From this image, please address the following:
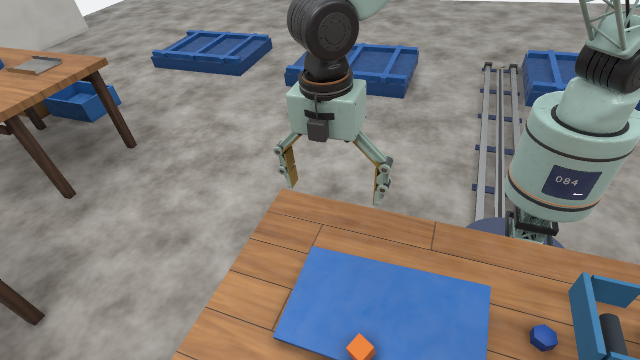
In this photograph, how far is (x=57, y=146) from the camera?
3.019m

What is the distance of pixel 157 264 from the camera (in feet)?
6.539

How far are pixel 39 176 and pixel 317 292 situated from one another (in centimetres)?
287.7

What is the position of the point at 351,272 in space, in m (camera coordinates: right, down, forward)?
(0.082, 0.240, 0.899)

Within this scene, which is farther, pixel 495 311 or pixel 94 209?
pixel 94 209

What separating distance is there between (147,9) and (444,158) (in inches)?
242.41

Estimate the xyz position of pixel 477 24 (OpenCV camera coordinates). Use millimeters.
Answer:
(2007, -1982, 4405)

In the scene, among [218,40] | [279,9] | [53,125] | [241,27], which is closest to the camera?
[53,125]

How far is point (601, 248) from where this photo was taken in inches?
72.68

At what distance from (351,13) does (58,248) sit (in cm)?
244.4

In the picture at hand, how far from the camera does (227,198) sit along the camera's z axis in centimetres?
236.0

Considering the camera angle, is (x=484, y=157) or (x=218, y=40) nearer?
(x=484, y=157)

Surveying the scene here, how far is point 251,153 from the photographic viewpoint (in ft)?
8.934

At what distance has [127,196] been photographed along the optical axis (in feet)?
8.055

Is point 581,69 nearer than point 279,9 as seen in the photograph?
Yes

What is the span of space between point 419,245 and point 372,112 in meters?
2.179

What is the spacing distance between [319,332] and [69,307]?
170.1cm

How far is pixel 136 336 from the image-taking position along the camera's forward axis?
1.682 meters

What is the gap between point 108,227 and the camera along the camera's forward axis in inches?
88.30

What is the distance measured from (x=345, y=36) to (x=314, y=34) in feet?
0.156

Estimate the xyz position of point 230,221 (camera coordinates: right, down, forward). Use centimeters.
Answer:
(-56.9, 26.4, 219.9)

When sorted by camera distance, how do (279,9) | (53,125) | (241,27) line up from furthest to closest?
(279,9), (241,27), (53,125)

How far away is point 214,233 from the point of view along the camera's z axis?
84.05 inches
